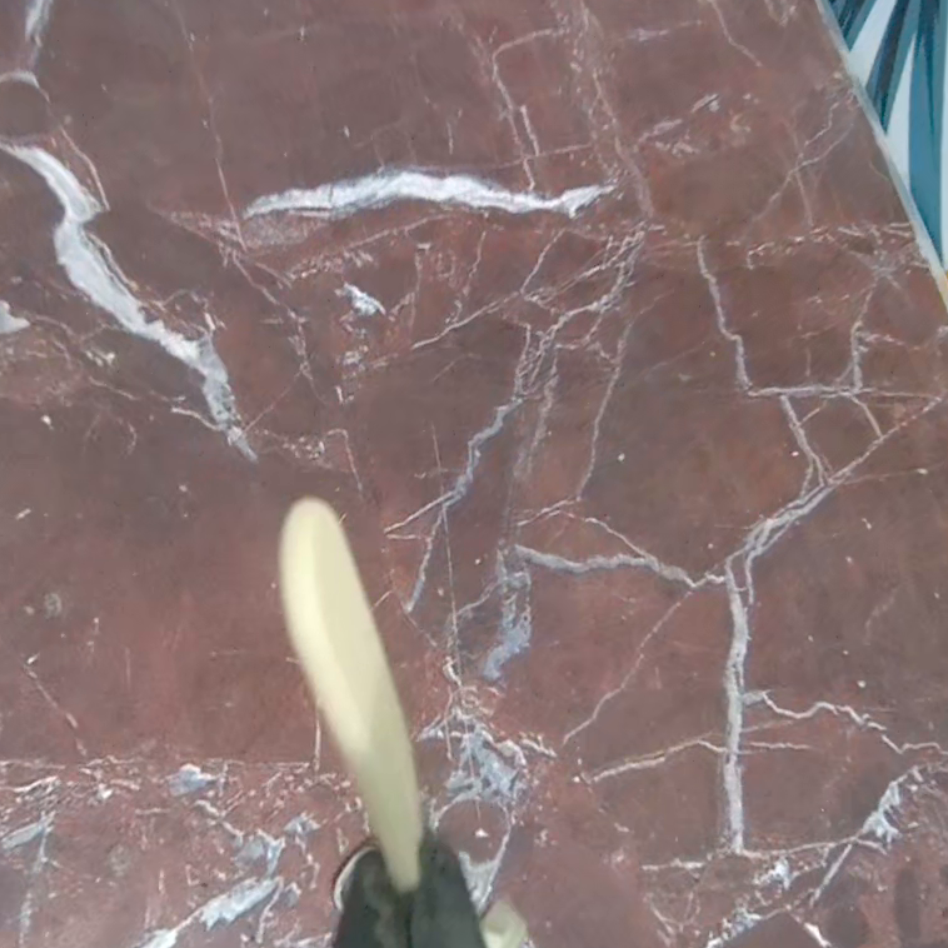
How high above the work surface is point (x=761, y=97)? Relative to the work surface, the height of point (x=761, y=97) is 0.0 centimeters.
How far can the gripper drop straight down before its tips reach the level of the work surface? To bring its tips level with the work surface, the hand must descend 15.2 centimeters.
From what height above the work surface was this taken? The lens's height over the work surface is 25.4 centimeters.
